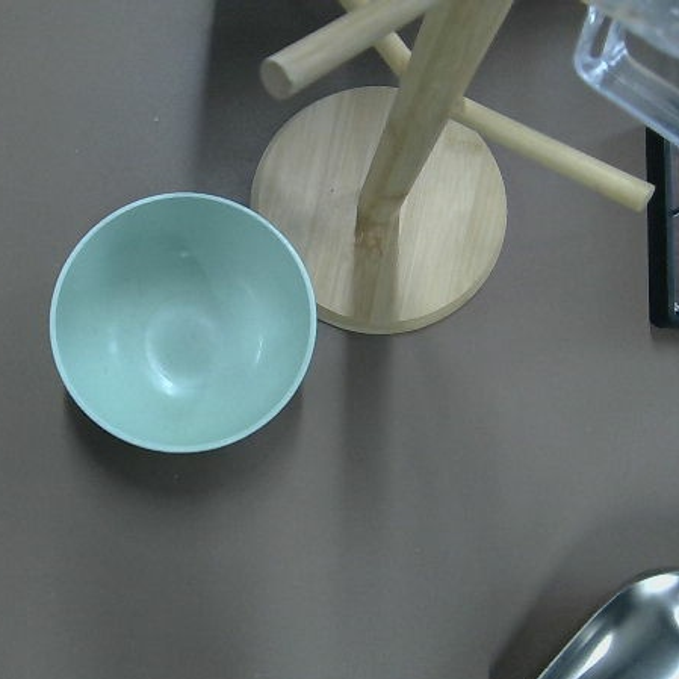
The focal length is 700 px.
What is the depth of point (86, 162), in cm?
42.4
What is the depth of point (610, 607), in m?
0.351
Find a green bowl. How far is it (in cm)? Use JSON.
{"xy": [182, 309], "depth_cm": 39.8}
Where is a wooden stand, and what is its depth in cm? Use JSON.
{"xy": [384, 192], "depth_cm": 35.9}
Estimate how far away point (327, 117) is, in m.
0.416
